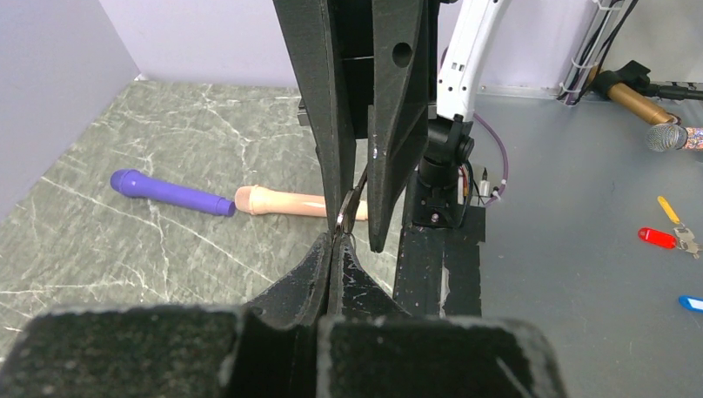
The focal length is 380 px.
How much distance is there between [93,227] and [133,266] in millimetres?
128

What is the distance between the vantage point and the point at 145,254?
0.596 metres

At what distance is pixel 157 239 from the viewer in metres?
0.613

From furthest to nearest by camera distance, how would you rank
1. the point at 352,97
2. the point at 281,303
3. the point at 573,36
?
the point at 573,36 > the point at 352,97 > the point at 281,303

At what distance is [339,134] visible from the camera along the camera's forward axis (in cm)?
15.9

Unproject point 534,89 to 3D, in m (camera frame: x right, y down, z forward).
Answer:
(0.383, -0.229, 0.782)

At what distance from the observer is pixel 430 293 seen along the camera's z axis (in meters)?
0.522

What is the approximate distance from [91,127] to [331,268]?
3.015 ft

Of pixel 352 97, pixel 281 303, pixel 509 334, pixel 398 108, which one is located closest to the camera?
pixel 509 334

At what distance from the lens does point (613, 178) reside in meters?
0.625

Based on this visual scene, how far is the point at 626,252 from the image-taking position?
0.539m

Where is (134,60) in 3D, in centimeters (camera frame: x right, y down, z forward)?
(-53.8, -34.3, 92.1)

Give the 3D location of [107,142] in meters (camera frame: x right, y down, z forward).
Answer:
(-0.510, -0.118, 0.778)

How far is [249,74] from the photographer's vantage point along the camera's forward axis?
894 millimetres

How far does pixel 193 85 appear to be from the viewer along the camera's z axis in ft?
2.899

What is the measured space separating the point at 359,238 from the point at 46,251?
51.8 centimetres

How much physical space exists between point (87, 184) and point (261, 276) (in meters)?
0.419

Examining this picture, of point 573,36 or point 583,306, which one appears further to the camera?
point 573,36

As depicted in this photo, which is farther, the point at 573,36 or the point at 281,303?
the point at 573,36

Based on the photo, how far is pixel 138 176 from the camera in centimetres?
65.1

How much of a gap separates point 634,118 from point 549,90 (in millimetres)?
163

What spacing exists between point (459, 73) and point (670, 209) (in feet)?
1.331

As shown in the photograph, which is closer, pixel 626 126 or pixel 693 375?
pixel 693 375
